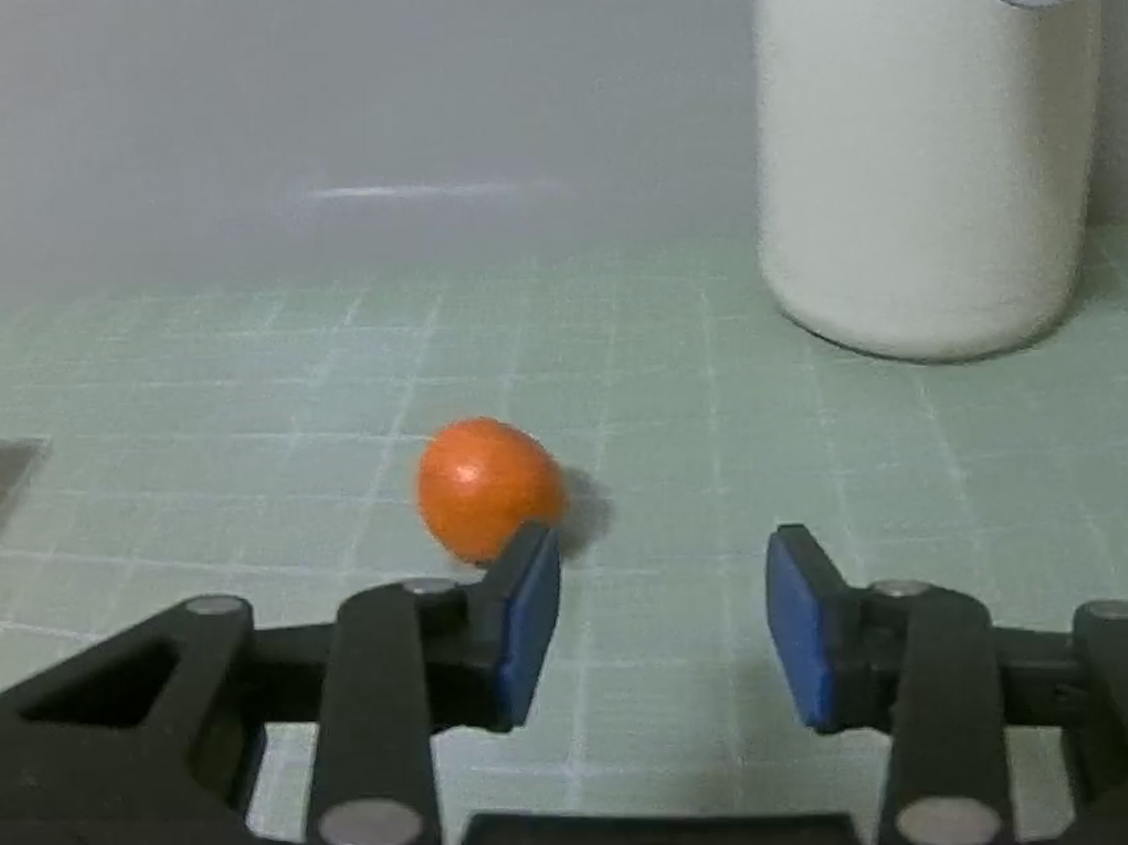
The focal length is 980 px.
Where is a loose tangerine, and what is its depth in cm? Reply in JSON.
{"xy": [490, 486], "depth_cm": 25.1}
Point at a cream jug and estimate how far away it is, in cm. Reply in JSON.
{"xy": [931, 12], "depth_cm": 28.5}
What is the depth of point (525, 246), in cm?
47.9
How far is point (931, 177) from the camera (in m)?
0.311
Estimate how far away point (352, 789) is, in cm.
6.1
